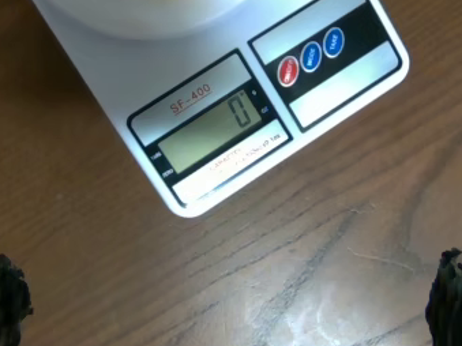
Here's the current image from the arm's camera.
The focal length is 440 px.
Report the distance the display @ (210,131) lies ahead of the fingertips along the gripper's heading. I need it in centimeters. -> ~13.2 cm
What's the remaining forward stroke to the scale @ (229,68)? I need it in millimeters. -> ~145 mm
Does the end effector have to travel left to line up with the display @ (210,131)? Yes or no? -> Yes
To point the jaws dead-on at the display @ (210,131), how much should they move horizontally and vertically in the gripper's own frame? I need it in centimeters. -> 1.0 cm to the left, 2.7 cm down
